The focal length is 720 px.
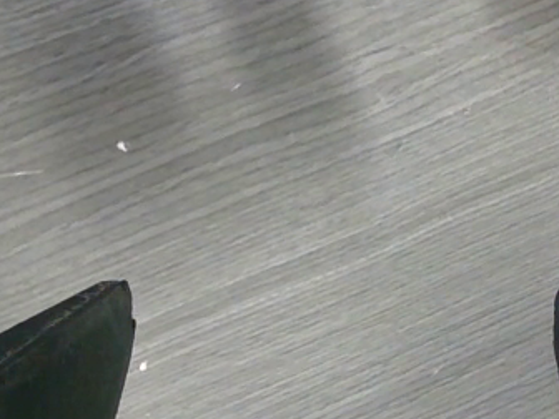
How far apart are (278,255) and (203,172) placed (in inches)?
1.46

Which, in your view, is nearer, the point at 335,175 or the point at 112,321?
the point at 112,321

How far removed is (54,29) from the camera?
0.20 meters

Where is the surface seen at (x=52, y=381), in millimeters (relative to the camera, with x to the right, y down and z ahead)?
(-34, 26, 114)

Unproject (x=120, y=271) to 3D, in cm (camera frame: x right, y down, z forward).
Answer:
(-4.8, 1.9, 22.5)

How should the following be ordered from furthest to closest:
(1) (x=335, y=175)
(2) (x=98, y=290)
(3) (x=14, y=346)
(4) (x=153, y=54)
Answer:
(1) (x=335, y=175), (4) (x=153, y=54), (2) (x=98, y=290), (3) (x=14, y=346)

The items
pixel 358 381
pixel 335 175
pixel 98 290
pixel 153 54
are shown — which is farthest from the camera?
pixel 358 381

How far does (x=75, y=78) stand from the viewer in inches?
8.01

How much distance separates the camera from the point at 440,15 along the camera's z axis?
0.710 ft

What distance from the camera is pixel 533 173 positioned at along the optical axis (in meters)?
0.24

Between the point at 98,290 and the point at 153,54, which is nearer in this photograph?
the point at 98,290

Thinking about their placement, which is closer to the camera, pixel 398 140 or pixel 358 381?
pixel 398 140

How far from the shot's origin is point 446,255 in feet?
0.81

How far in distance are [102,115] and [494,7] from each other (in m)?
0.12

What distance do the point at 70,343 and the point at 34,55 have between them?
4.13 inches

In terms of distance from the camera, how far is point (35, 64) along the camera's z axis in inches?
7.88

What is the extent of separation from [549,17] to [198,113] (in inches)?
4.55

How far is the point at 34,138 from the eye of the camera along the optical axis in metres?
0.21

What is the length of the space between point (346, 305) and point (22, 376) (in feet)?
0.50

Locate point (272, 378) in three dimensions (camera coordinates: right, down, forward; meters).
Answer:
(-0.002, 0.058, 0.249)

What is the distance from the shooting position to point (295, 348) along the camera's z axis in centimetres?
24.7

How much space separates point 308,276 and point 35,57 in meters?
0.10

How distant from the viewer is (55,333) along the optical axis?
0.12 m
